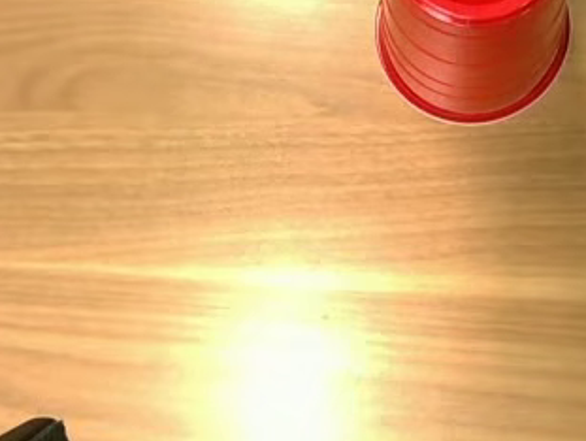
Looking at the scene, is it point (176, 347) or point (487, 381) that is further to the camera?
point (176, 347)

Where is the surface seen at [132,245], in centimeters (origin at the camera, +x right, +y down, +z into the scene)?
(-7.8, 1.3, 38.7)

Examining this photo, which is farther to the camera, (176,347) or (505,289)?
(176,347)

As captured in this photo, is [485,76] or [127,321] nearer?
[485,76]

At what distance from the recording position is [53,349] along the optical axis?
15.50 inches

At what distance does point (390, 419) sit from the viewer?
0.35 meters

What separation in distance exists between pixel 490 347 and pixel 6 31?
29.4cm

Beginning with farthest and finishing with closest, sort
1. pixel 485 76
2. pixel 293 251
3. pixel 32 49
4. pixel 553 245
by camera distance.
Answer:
pixel 32 49
pixel 293 251
pixel 553 245
pixel 485 76

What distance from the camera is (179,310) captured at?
0.38m

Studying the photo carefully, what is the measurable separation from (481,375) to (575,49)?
0.17 meters

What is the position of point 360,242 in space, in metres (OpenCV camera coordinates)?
(0.034, 0.011, 0.362)

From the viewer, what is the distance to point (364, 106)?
0.36 m

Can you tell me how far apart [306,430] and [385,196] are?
4.74 inches

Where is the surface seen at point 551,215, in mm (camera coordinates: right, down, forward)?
(124, -2, 342)

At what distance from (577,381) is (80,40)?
0.30 meters

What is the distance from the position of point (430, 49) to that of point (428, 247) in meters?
0.11

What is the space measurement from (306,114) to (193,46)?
0.07 metres

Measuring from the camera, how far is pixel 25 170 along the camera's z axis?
15.78 inches

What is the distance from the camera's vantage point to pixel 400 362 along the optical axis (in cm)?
35.5

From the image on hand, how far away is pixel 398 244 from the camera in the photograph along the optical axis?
358 mm

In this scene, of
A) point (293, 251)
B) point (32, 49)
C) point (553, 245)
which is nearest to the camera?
point (553, 245)

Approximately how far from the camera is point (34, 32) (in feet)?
1.32

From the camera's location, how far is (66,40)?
1.308 feet
